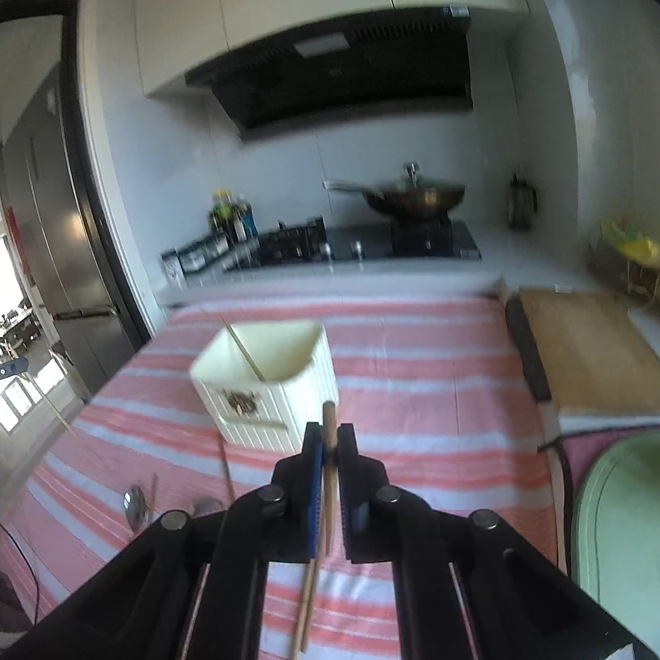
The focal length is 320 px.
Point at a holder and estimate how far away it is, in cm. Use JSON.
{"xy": [267, 387], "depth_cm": 33.3}
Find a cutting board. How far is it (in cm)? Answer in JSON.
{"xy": [590, 353], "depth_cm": 32.5}
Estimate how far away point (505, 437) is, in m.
0.34
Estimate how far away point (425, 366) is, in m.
0.50
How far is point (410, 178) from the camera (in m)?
0.82
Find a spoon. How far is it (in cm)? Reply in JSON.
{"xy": [137, 502], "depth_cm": 33.3}
